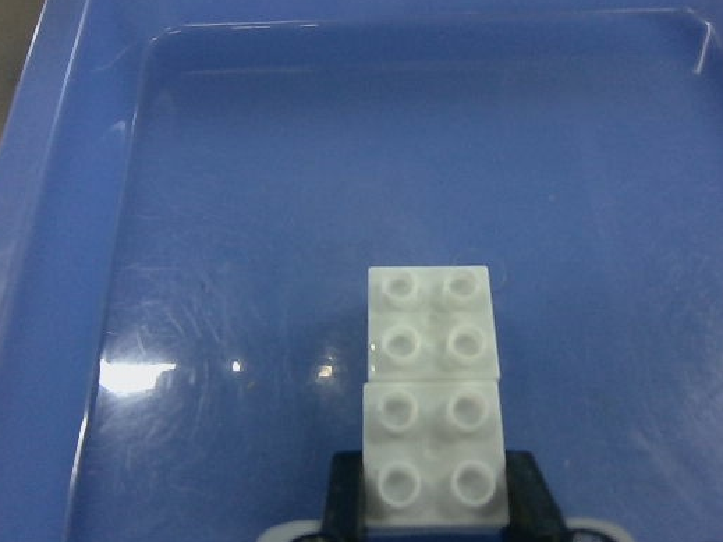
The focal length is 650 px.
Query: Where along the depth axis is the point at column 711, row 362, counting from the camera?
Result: Approximately 7.0 inches.
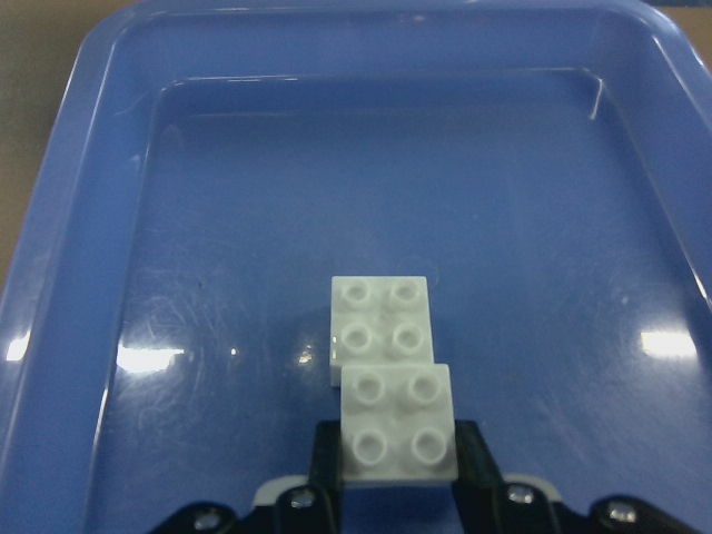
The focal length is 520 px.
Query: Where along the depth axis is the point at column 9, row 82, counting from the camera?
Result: Approximately 9.8 inches.
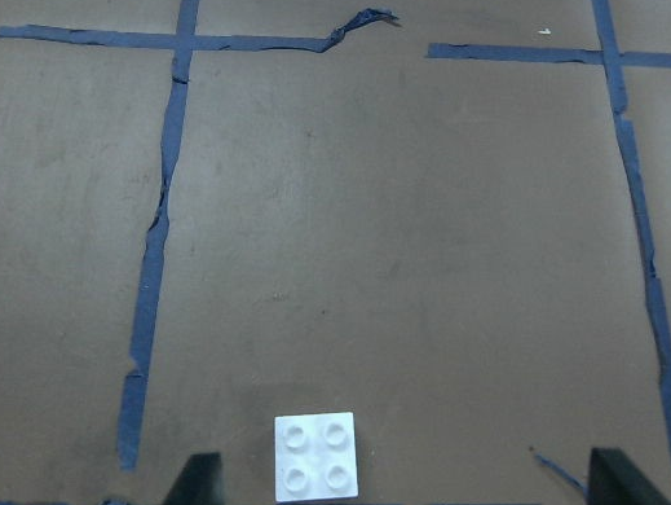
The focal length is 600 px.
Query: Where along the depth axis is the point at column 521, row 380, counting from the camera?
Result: Approximately 10.7 inches.
